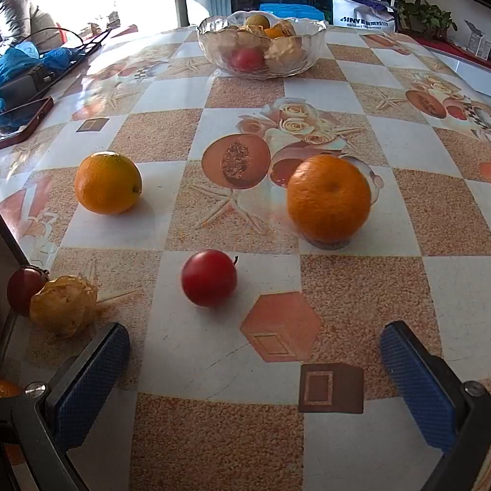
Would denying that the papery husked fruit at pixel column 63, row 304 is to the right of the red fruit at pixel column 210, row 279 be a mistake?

no

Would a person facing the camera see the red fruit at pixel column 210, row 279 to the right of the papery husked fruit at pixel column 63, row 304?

no

